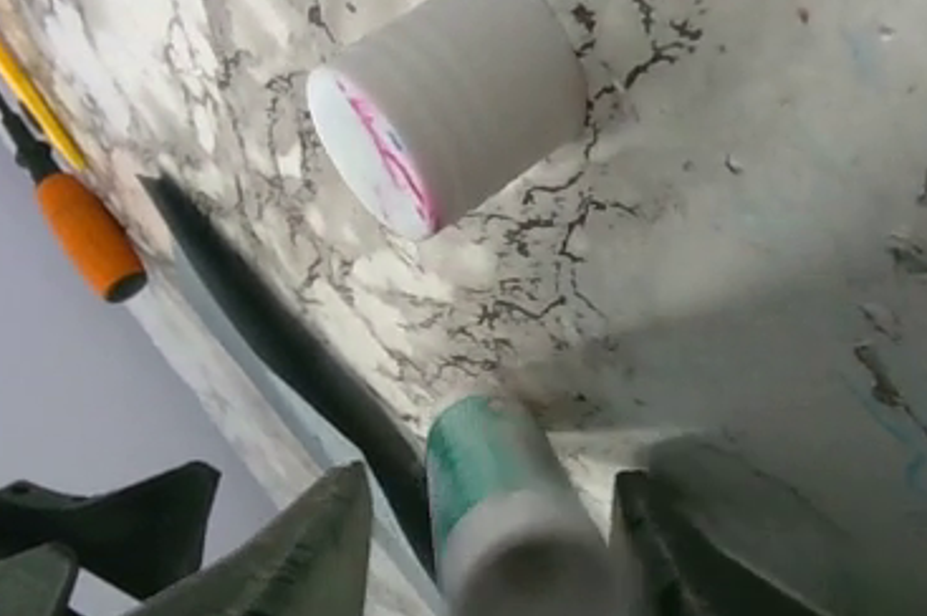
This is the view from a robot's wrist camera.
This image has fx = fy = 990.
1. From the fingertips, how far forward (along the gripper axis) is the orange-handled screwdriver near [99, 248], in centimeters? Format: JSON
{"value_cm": 25.1}
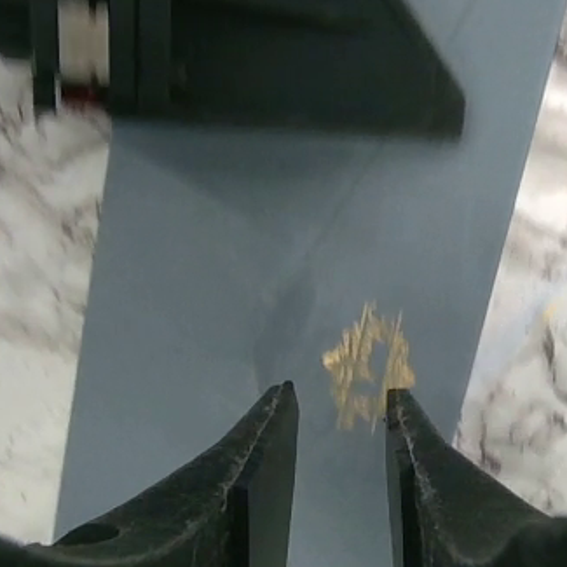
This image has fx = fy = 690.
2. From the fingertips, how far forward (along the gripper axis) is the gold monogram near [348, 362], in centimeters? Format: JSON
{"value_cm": 3.2}
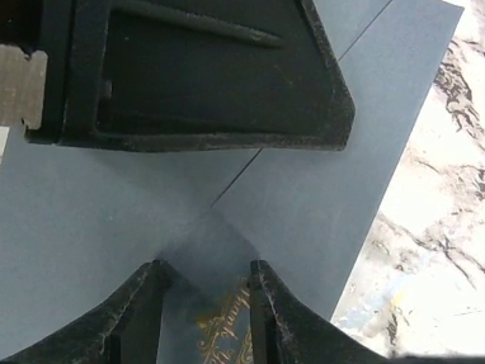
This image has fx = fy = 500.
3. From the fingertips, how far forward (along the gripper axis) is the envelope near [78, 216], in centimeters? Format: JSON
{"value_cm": 1.4}
